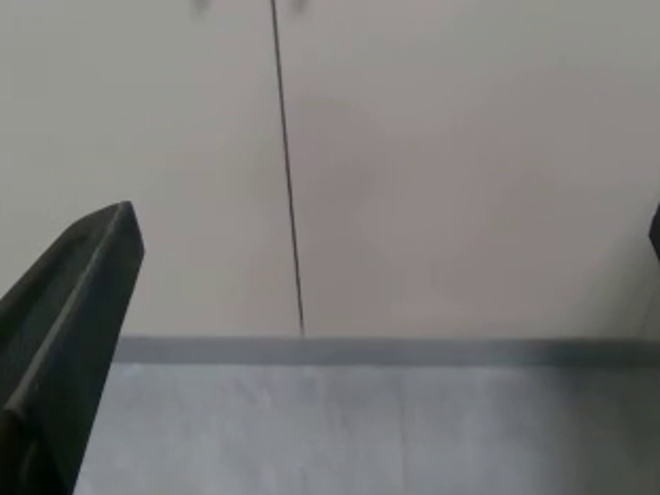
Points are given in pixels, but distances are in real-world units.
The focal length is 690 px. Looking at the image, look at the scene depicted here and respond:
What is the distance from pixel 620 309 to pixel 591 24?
0.372 metres

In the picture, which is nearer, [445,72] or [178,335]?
[445,72]

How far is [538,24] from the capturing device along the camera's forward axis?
1.903ft

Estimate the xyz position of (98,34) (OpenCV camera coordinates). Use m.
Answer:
(-0.200, -0.183, 0.597)

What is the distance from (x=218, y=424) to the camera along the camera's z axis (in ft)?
2.934

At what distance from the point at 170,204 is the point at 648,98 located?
47.7 centimetres

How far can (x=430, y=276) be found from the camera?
781mm

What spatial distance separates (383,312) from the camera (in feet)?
2.705

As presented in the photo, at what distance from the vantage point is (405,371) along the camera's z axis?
3.134ft

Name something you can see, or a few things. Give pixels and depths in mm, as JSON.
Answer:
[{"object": "cabinet doors", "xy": [479, 53], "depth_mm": 601}]

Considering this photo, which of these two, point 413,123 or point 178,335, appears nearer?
point 413,123

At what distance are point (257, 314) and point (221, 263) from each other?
0.090 m

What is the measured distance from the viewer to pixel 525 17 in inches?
22.74

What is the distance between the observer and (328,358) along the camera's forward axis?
37.70 inches

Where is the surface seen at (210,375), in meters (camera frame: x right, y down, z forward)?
(-0.165, 0.177, 0.955)

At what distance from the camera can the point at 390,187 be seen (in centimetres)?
70.0

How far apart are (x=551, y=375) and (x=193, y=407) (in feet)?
1.601

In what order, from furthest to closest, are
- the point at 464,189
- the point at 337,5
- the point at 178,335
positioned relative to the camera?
the point at 178,335
the point at 464,189
the point at 337,5
